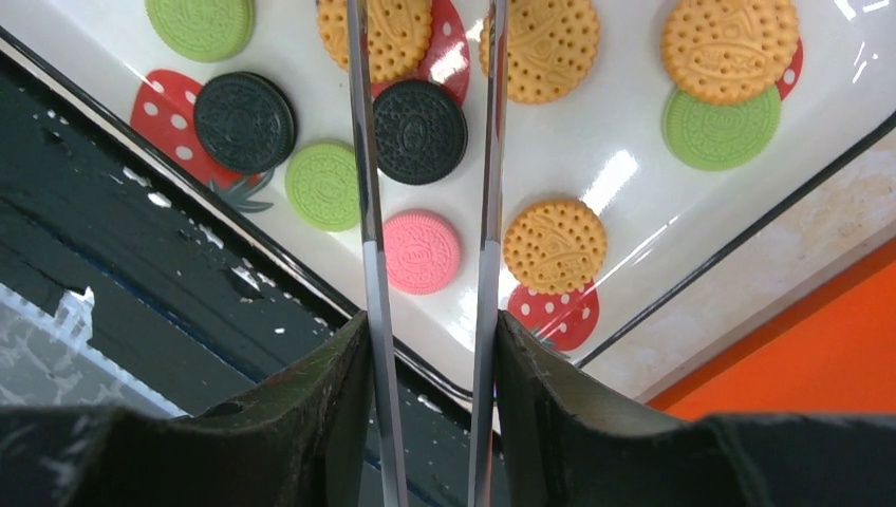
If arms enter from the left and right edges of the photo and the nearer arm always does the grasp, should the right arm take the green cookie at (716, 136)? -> yes
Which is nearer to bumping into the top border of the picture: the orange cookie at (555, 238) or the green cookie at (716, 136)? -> the green cookie
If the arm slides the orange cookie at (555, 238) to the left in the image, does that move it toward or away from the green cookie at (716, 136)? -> away from
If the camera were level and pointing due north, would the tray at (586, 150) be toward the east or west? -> east
